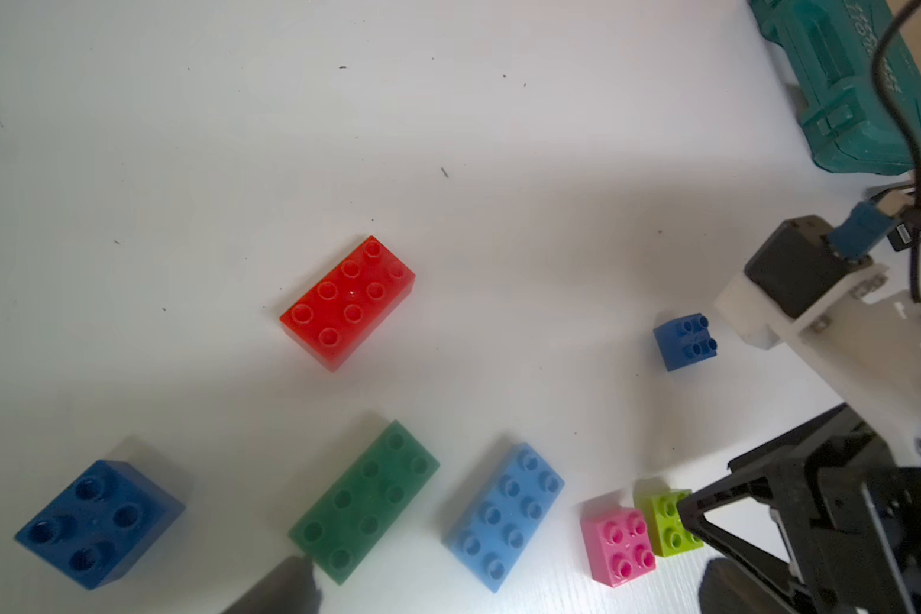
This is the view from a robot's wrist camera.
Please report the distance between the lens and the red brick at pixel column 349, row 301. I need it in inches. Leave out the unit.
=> 8.0
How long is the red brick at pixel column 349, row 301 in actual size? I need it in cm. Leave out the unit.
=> 6.5
